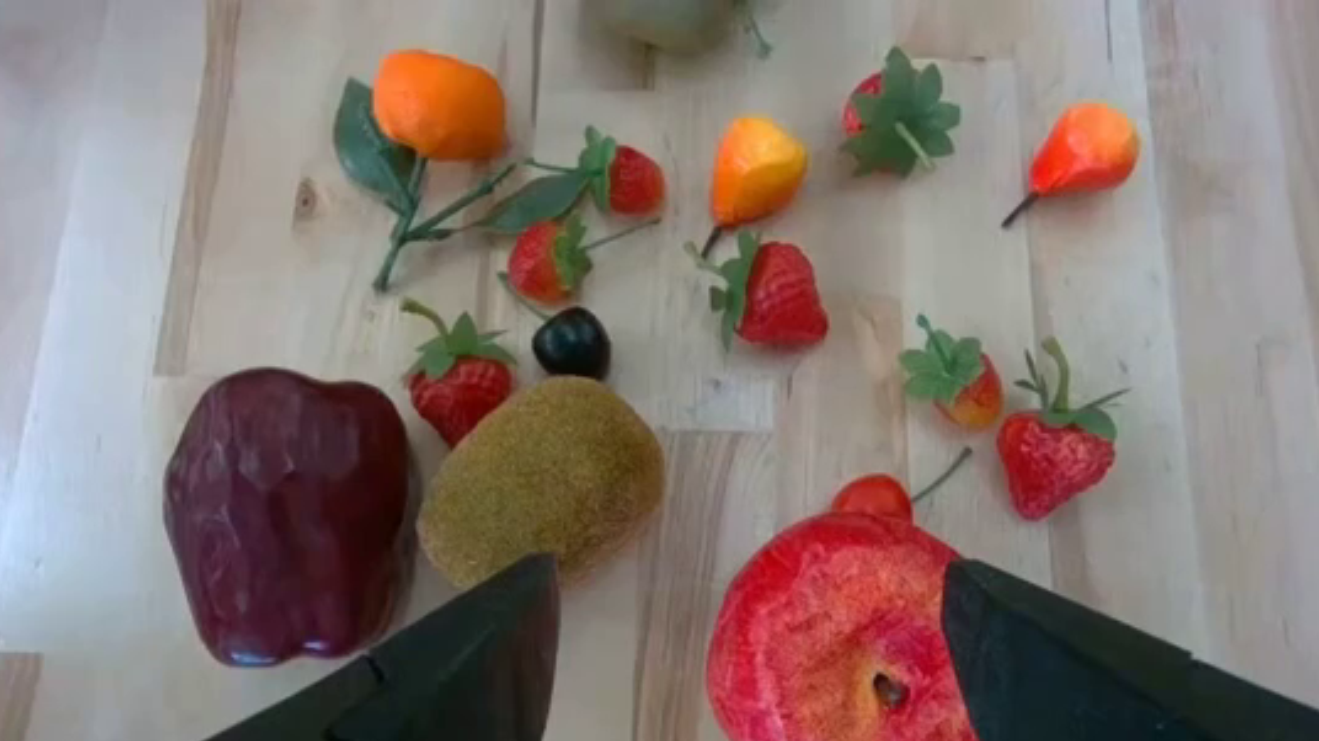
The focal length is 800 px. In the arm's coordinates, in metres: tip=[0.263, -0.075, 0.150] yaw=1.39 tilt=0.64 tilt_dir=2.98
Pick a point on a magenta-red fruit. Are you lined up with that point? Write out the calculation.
Magenta-red fruit: at (845, 663)
Where the gripper would land if it went straight down: (728, 632)
Offset right in the image ≈ 0.027 m
Offset up in the image ≈ -0.007 m
Image right, in the arm's axes = (cos(yaw), sin(yaw)) = (cos(1.39), sin(1.39)) = (0.180, 0.984)
Image up, in the arm's axes = (-sin(yaw), cos(yaw)) = (-0.984, 0.180)
Move = offset right × image right + offset up × image up = 0.027 × (0.180, 0.984) + (-0.007) × (-0.984, 0.180) = (0.012, 0.025) m
New position = tip + move = (0.263, -0.075) + (0.012, 0.025) = (0.275, -0.050) m
Distance to move = √(0.012² + 0.025²) = 0.028 m
Lined up (within 0.02 m)? 0.028 ≥ 0.02, so no
